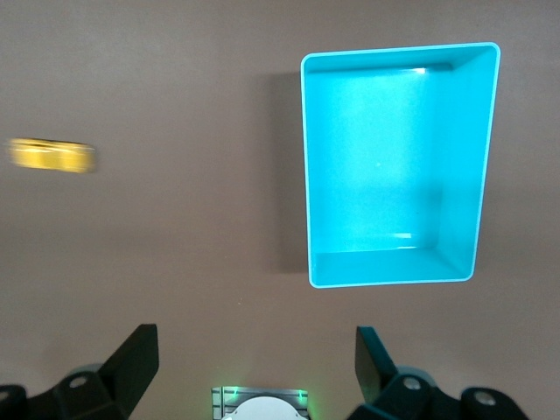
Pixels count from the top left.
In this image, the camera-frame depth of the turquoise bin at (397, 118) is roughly 0.53 metres.
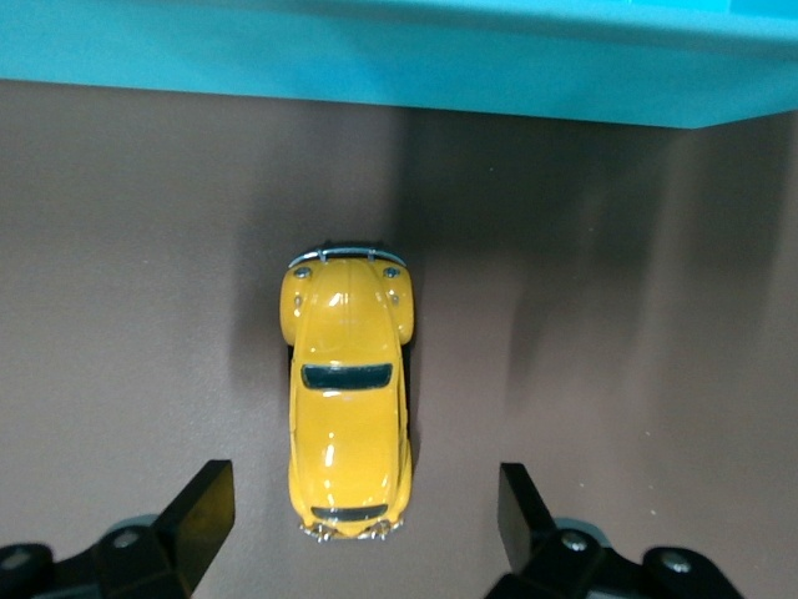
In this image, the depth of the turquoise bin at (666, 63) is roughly 0.12 metres.
